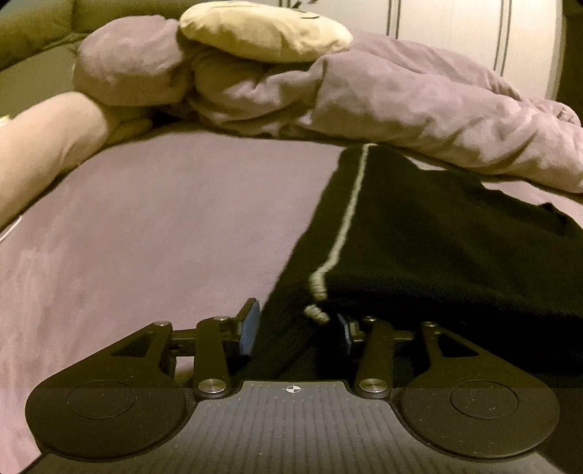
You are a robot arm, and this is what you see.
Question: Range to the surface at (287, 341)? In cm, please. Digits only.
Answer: 12.5

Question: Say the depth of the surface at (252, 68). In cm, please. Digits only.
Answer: 36.3

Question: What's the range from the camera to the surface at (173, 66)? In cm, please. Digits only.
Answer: 33.5

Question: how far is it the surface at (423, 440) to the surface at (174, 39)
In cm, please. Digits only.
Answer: 51.2

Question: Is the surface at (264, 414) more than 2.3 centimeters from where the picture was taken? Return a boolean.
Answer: true

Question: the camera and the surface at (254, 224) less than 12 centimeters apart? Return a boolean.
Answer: false

